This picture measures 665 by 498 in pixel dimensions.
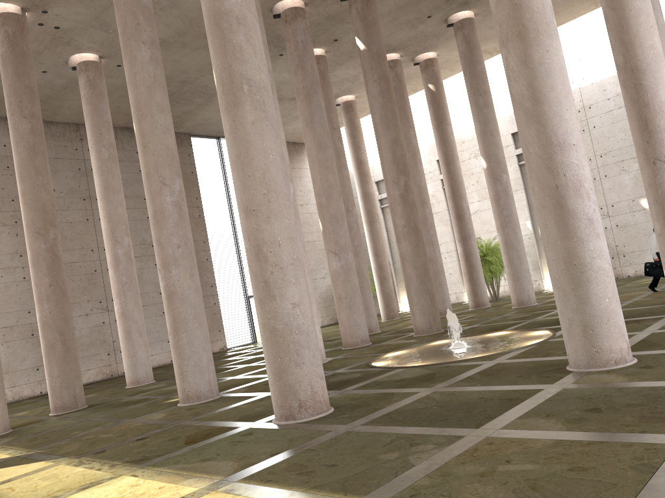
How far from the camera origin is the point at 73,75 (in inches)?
765

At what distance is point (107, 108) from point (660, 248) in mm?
15907

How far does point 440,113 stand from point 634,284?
9.63 meters

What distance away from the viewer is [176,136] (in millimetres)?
27088

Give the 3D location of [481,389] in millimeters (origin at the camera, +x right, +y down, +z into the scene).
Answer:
(1985, 1873, 7670)

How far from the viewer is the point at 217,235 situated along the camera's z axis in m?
27.8

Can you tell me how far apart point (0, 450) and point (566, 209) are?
10118 mm

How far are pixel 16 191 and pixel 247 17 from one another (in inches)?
670

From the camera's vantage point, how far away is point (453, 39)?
22436 mm

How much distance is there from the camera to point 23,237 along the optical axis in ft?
70.3

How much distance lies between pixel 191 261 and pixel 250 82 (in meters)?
4.76

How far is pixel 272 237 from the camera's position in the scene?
8.00 metres

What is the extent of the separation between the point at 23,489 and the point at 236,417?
305 cm

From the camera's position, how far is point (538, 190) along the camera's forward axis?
25.8 ft

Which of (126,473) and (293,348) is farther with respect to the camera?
(293,348)

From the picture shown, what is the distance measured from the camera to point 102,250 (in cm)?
2350

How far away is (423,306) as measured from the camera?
639 inches

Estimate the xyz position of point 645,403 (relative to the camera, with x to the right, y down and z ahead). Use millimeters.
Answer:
(3043, 1504, 5593)

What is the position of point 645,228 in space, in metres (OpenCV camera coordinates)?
(12.49, -0.82, 22.95)

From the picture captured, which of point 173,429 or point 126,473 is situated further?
point 173,429

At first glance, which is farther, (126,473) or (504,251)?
(504,251)

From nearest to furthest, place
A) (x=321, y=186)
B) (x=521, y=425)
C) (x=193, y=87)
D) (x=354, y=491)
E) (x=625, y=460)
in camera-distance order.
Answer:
(x=625, y=460), (x=354, y=491), (x=521, y=425), (x=321, y=186), (x=193, y=87)

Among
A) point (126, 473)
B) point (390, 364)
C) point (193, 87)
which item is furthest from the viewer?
point (193, 87)
